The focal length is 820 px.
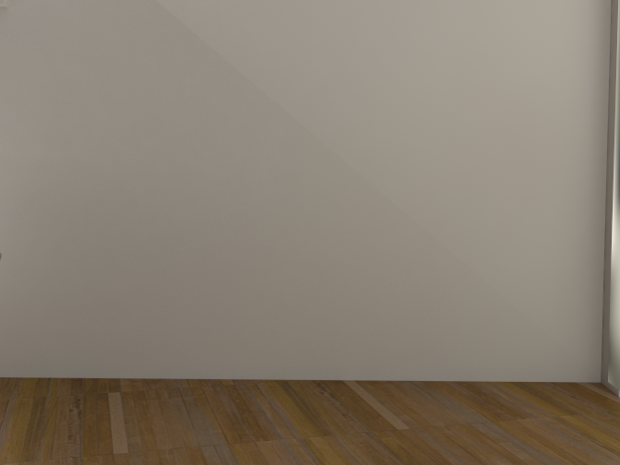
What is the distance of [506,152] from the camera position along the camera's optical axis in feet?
14.3

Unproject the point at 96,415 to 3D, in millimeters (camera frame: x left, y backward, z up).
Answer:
(982, -3831, -840)

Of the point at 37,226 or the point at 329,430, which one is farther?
the point at 37,226

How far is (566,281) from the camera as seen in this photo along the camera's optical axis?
14.5 ft

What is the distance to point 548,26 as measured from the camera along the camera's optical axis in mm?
4288

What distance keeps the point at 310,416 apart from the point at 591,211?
1874mm

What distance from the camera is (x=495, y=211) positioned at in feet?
14.4

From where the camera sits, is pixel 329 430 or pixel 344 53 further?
pixel 344 53

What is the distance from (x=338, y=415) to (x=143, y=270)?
133cm

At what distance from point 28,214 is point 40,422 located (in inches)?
46.3

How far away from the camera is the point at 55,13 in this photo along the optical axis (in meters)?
4.27

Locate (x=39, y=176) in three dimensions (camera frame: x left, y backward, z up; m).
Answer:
(1.44, -4.36, 0.30)

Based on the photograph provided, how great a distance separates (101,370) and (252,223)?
3.72 feet

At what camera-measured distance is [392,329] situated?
444cm

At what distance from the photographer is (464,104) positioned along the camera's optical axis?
4.33 meters

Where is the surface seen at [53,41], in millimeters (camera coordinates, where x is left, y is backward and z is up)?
(1351, -4290, 1006)

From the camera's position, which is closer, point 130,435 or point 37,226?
point 130,435

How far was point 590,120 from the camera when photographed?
4.34m

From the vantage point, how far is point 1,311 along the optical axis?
174 inches

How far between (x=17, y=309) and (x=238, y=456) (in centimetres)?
174

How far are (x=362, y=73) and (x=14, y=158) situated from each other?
190cm
